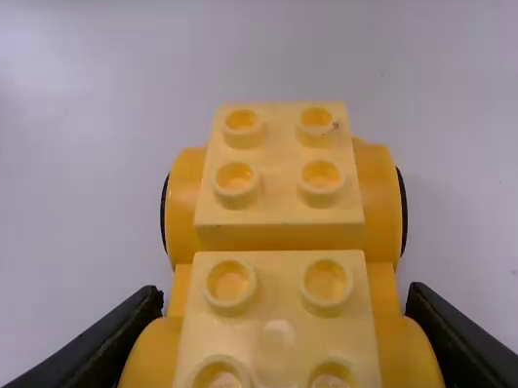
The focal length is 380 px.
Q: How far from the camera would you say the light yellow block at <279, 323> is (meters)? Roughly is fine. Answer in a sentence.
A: The camera is separated from the light yellow block at <279, 323> by 0.06 m.
